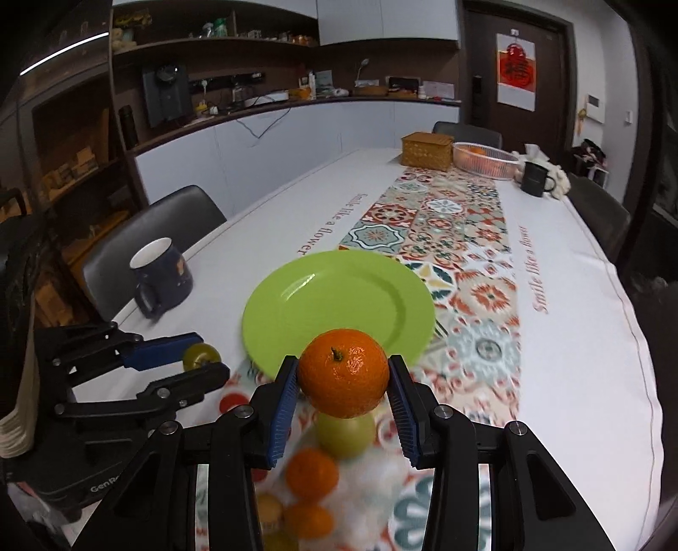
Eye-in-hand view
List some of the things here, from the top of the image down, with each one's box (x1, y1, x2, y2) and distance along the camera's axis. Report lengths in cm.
1. black chair: [433, 121, 503, 149]; 102.3 cm
2. woven brown basket: [400, 132, 453, 171]; 72.0 cm
3. clear plastic basket: [453, 142, 519, 180]; 67.3 cm
4. black mug: [520, 161, 556, 198]; 58.0 cm
5. black mug: [130, 237, 193, 319]; 31.1 cm
6. green plate: [242, 250, 435, 378]; 32.7 cm
7. green apple: [315, 412, 375, 459]; 17.0 cm

